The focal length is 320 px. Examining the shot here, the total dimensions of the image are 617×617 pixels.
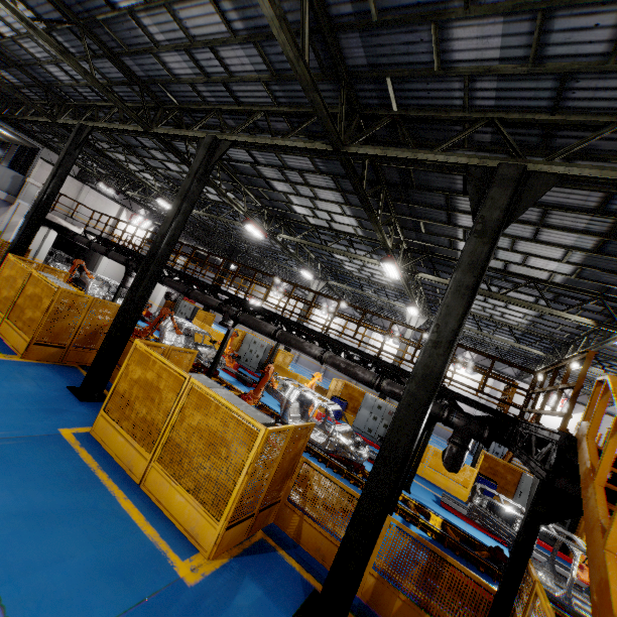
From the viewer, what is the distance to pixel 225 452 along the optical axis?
563 centimetres

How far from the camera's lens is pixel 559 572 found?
35.3 ft

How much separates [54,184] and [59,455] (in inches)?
467

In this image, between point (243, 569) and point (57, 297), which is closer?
point (243, 569)

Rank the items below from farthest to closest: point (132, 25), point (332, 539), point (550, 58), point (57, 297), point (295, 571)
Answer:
point (57, 297) > point (132, 25) > point (332, 539) > point (295, 571) > point (550, 58)

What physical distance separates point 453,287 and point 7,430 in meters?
8.48

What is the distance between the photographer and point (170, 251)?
29.9 ft

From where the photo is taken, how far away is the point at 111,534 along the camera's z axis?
4883 millimetres

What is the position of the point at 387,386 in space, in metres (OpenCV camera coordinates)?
(2.32, 2.28, 9.54)

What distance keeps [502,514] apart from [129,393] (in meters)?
11.6

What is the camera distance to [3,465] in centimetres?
522

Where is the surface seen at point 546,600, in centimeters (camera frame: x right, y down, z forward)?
(283, 346, 393)

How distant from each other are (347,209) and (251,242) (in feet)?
53.7

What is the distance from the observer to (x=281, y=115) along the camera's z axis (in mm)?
8579

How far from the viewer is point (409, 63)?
5.80m

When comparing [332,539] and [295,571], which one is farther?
[332,539]

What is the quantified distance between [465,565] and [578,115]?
1082 centimetres

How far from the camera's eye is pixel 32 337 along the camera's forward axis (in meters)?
9.13

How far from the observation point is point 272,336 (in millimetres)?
11643

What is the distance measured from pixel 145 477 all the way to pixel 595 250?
12001 mm

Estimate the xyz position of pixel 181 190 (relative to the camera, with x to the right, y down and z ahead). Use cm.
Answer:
(-359, -337, 905)

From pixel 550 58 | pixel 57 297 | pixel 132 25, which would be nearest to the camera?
pixel 550 58

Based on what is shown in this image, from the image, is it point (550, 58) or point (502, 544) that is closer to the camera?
point (550, 58)
